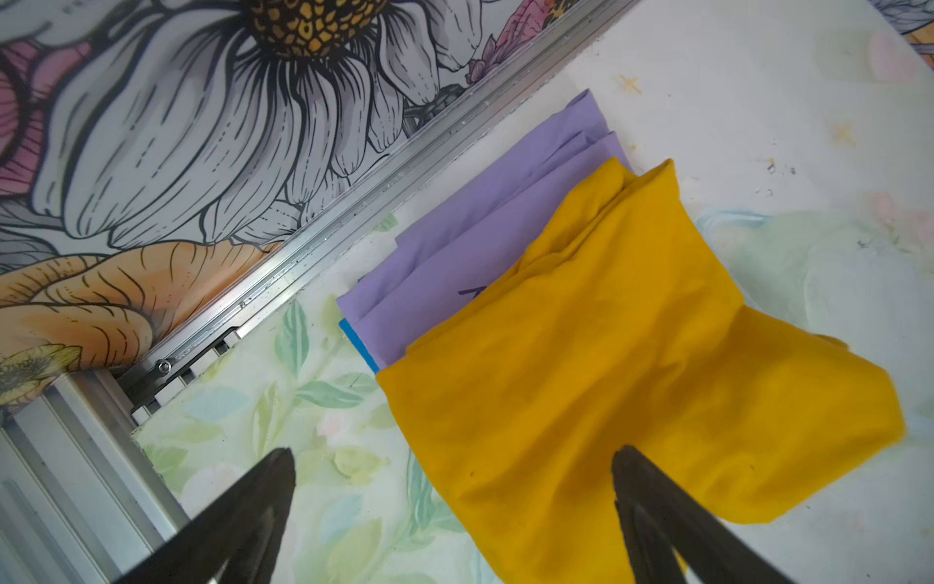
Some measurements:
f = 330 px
Input: what depth is the yellow cloth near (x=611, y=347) at
In centimeters, please. Digits only.
Output: 18.8
Input: What side-to-side motion aligns the claw with the yellow cloth, in centimeters? Digits only. Use signs: + is right.
Output: 9.1
